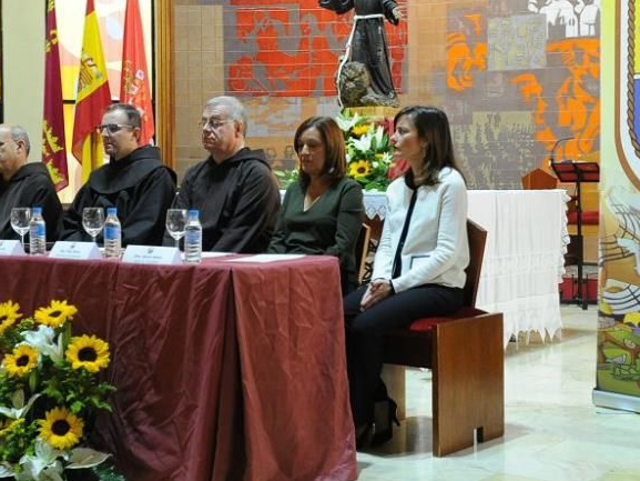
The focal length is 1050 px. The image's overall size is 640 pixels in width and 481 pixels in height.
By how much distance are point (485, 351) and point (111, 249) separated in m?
1.44

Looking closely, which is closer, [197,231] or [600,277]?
[197,231]

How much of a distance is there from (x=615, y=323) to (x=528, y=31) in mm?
5484

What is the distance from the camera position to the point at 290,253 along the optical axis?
399 cm

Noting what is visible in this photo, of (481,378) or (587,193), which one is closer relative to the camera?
(481,378)

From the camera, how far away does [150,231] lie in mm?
4314

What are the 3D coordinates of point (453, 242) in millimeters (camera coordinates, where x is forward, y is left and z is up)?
(3931, -496, -7)

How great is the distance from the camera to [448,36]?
9.77m

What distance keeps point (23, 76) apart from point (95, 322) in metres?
6.90

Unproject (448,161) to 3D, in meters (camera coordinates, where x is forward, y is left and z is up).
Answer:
(4.07, -0.50, 0.31)

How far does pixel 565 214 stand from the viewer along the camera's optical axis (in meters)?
6.74

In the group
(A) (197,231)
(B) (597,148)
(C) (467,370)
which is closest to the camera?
(A) (197,231)

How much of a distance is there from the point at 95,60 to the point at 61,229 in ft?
14.9

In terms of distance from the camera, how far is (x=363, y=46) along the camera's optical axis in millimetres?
7120

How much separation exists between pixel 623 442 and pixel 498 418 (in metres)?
0.47

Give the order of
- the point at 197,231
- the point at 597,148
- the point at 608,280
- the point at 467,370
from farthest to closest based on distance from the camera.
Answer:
the point at 597,148 → the point at 608,280 → the point at 467,370 → the point at 197,231

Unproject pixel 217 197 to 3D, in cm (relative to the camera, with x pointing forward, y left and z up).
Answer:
(424, 41, 18)

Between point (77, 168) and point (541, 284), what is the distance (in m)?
5.05

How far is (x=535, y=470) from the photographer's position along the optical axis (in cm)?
362

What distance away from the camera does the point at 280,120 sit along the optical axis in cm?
1002

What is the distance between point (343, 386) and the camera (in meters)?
3.46

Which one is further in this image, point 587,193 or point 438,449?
point 587,193

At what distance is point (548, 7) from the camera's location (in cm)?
948
